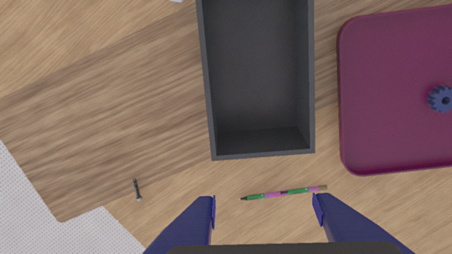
how far do the fingers have to go forward to get to the bolt

Roughly 360 millimeters.

how far is the gear in front of gripper along the direction its pointing

The gear: 357 millimeters.

closer to the fingers: pixel 222,44 or the tray at 394,91

Pixel 222,44 sits closer.

